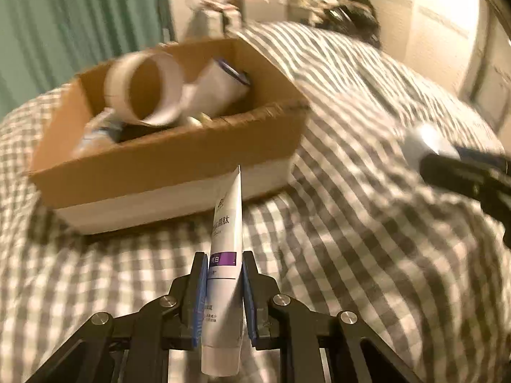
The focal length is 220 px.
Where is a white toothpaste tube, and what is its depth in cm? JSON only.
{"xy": [221, 335], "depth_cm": 9.0}
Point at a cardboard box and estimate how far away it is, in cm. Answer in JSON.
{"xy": [167, 174], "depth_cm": 14.8}
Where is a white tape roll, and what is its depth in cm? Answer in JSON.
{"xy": [118, 79], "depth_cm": 15.4}
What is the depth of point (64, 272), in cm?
16.0
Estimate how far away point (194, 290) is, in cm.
8.4
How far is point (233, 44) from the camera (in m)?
0.229
